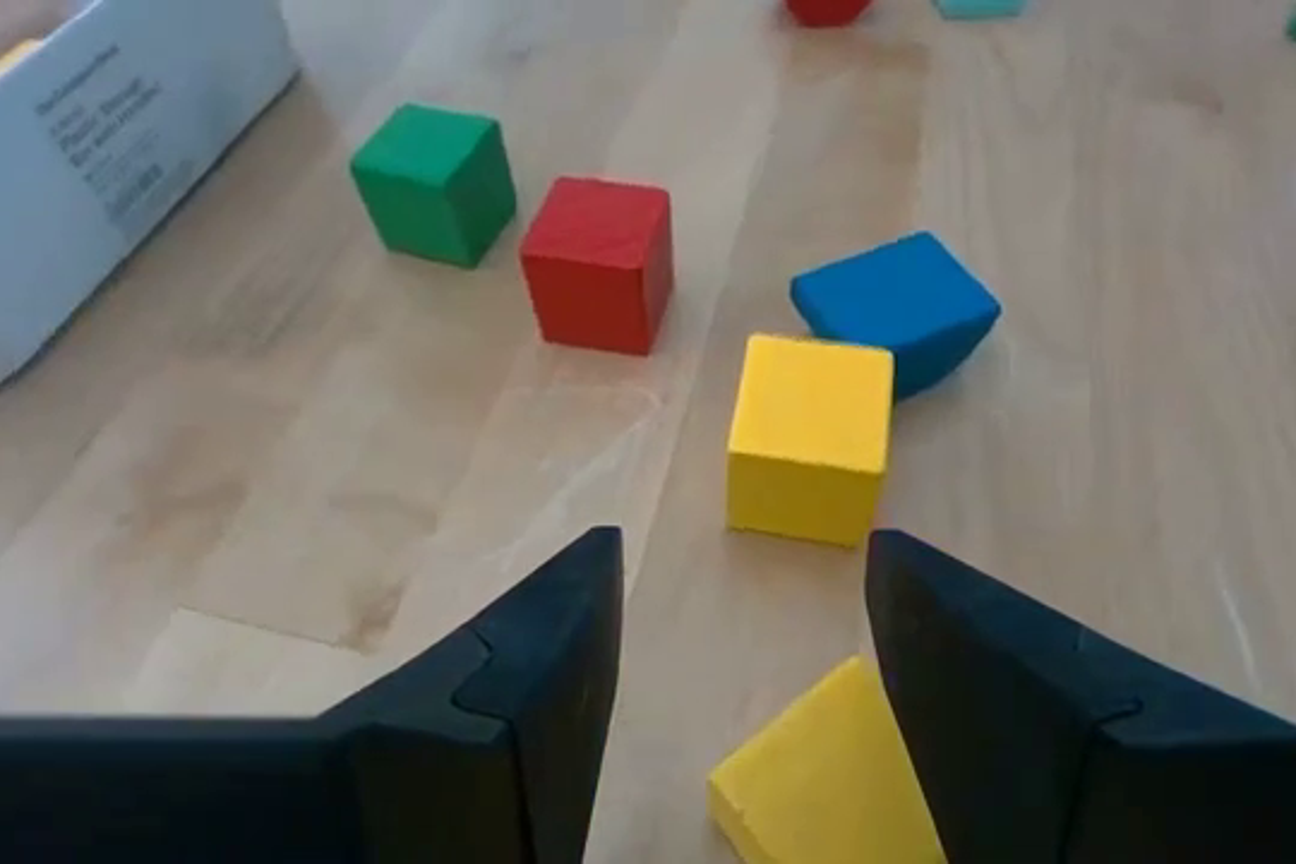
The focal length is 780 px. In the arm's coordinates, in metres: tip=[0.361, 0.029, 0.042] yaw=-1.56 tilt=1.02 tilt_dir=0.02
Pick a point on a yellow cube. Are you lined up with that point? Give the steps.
Yellow cube: pixel (812, 438)
Spot straight below the gripper: (732, 699)
Error right in the image ≈ 0.016 m
Error up in the image ≈ 0.038 m
Image right, in the arm's axes = (cos(yaw), sin(yaw)) = (cos(-1.56), sin(-1.56)) = (0.011, -1.000)
Image up, in the arm's axes = (-sin(yaw), cos(yaw)) = (1.000, 0.011)
Move = error right × image right + error up × image up = 0.016 × (0.011, -1.000) + 0.038 × (1.000, 0.011) = (0.038, -0.016) m
Target = tip + move = (0.361, 0.029) + (0.038, -0.016) = (0.399, 0.013) m
Length of the move = √(0.038² + (-0.016)²) = 0.041 m
Lined up (within 0.02 m)? 0.041 ≥ 0.02, so no
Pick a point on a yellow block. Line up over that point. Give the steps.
Yellow block: pixel (834, 769)
Spot straight below the gripper: (732, 699)
Error right in the image ≈ 0.013 m
Error up in the image ≈ -0.020 m
Image right, in the arm's axes = (cos(yaw), sin(yaw)) = (cos(-1.56), sin(-1.56)) = (0.011, -1.000)
Image up, in the arm's axes = (-sin(yaw), cos(yaw)) = (1.000, 0.011)
Move = error right × image right + error up × image up = 0.013 × (0.011, -1.000) + (-0.020) × (1.000, 0.011) = (-0.020, -0.013) m
Target = tip + move = (0.361, 0.029) + (-0.020, -0.013) = (0.341, 0.016) m
Length of the move = √((-0.020)² + (-0.013)²) = 0.024 m
Lined up before moving (within 0.02 m)? 0.024 ≥ 0.02, so no
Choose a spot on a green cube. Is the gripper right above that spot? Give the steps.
Green cube: pixel (438, 178)
Spot straight below the gripper: (732, 699)
Error right in the image ≈ -0.070 m
Error up in the image ≈ 0.121 m
Image right, in the arm's axes = (cos(yaw), sin(yaw)) = (cos(-1.56), sin(-1.56)) = (0.011, -1.000)
Image up, in the arm's axes = (-sin(yaw), cos(yaw)) = (1.000, 0.011)
Move = error right × image right + error up × image up = -0.070 × (0.011, -1.000) + 0.121 × (1.000, 0.011) = (0.120, 0.071) m
Target = tip + move = (0.361, 0.029) + (0.120, 0.071) = (0.481, 0.100) m
Length of the move = √(0.120² + 0.071²) = 0.139 m
Lined up (within 0.02 m)? 0.139 ≥ 0.02, so no
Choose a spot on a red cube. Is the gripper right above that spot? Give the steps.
Red cube: pixel (598, 260)
Spot straight below the gripper: (732, 699)
Error right in the image ≈ -0.027 m
Error up in the image ≈ 0.088 m
Image right, in the arm's axes = (cos(yaw), sin(yaw)) = (cos(-1.56), sin(-1.56)) = (0.011, -1.000)
Image up, in the arm's axes = (-sin(yaw), cos(yaw)) = (1.000, 0.011)
Move = error right × image right + error up × image up = -0.027 × (0.011, -1.000) + 0.088 × (1.000, 0.011) = (0.088, 0.028) m
Target = tip + move = (0.361, 0.029) + (0.088, 0.028) = (0.449, 0.057) m
Length of the move = √(0.088² + 0.028²) = 0.092 m
Lined up (within 0.02 m)? 0.092 ≥ 0.02, so no
